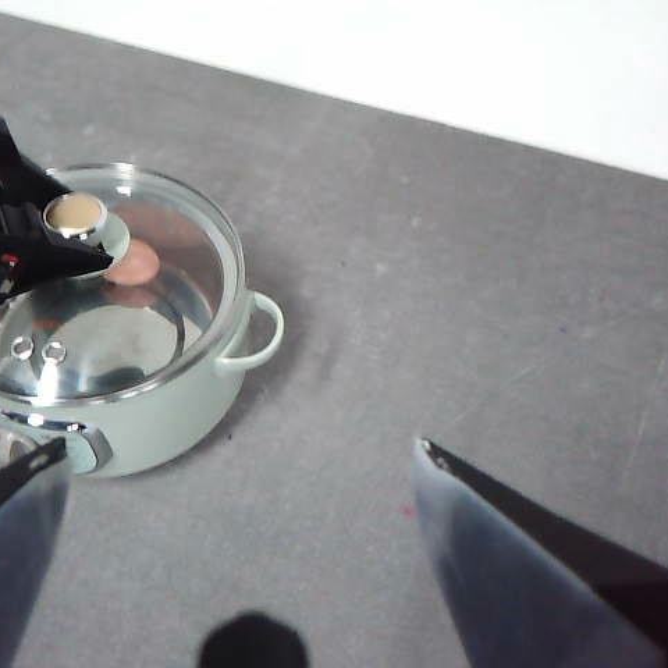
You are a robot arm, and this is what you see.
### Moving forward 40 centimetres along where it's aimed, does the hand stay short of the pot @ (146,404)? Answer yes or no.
No

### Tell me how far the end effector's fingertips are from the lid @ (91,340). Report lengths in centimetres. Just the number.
44.9

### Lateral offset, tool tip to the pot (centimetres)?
left 6.5

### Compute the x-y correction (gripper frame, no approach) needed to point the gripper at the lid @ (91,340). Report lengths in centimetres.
left 13.5, down 13.8

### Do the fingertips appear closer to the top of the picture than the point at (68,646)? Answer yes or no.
Yes

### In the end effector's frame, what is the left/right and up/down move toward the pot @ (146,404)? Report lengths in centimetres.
left 6.5, down 12.8

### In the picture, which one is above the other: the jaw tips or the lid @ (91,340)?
The lid @ (91,340)

